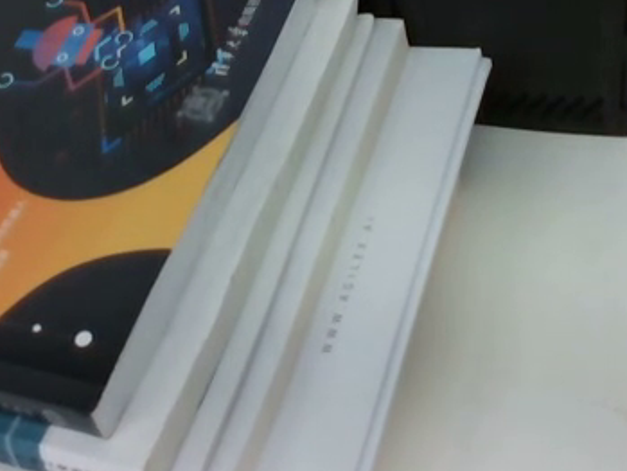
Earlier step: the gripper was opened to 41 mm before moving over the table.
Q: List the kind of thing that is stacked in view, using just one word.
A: Books
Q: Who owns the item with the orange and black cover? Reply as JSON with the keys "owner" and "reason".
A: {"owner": null, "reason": "The photo doesn't show who it belongs to, so I can't tell."}
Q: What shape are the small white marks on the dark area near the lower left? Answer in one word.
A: Dots
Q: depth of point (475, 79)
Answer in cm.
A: approx. 39.5 cm
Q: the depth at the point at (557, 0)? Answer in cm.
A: approx. 37.2 cm
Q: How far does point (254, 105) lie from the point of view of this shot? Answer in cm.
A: approx. 33.8 cm
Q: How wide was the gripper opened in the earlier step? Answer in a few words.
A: It was opened to 41 mm.
